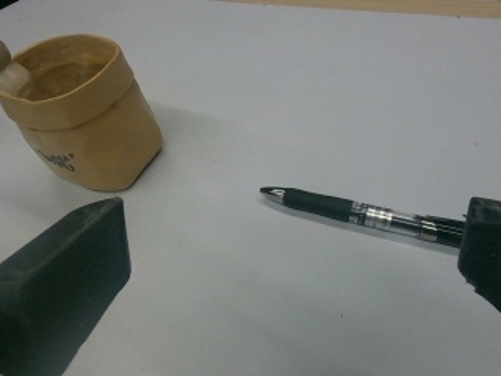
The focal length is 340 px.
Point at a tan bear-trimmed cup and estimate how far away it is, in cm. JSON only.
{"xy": [85, 121], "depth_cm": 18.3}
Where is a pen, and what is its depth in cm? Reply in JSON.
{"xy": [437, 231], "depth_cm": 16.7}
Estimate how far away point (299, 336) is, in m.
0.153
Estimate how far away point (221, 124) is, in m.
0.257
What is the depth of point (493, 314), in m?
0.148
